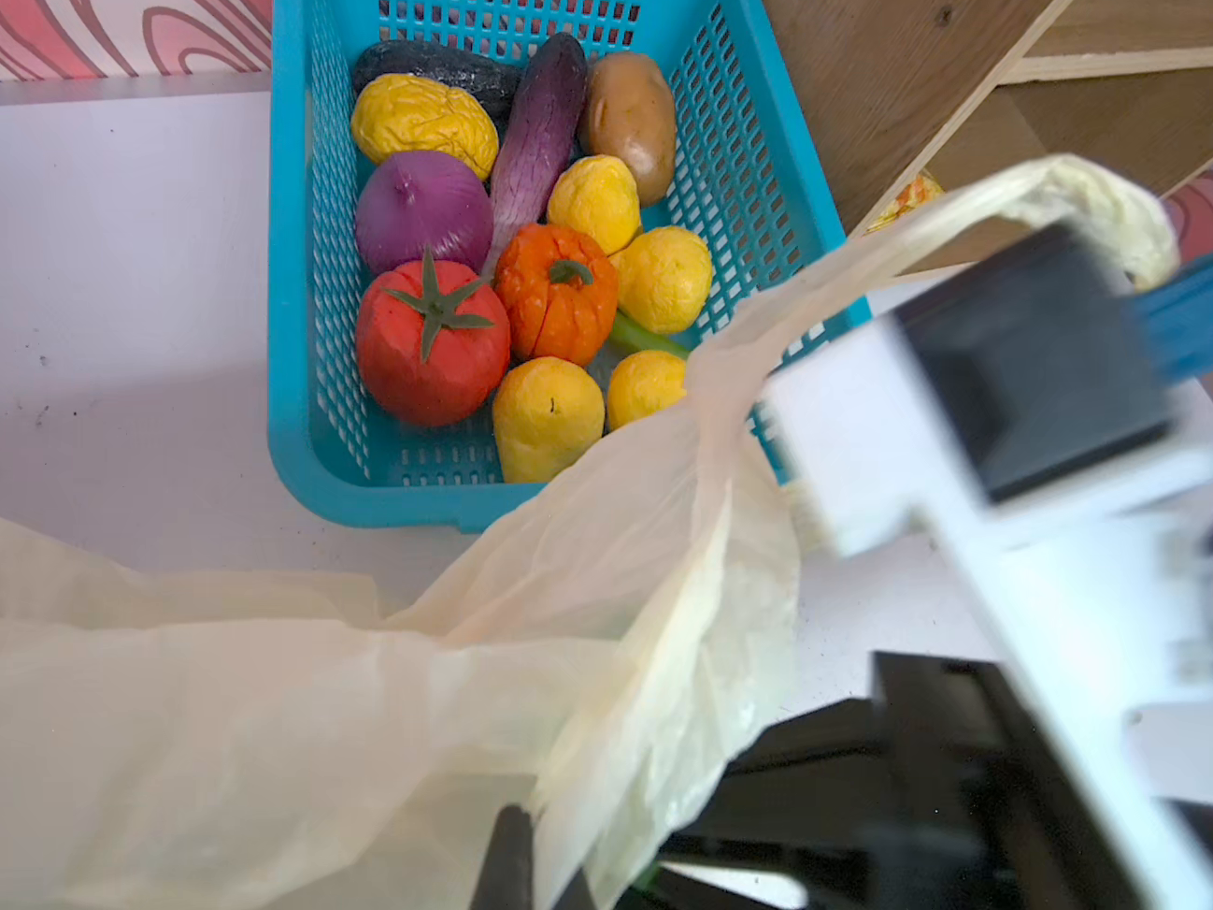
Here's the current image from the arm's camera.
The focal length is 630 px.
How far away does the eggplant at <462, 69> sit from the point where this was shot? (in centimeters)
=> 38.8
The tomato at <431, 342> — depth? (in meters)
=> 0.288
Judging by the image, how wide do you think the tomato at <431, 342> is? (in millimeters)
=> 74
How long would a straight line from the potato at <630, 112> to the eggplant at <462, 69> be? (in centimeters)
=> 10.7
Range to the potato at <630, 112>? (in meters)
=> 0.381
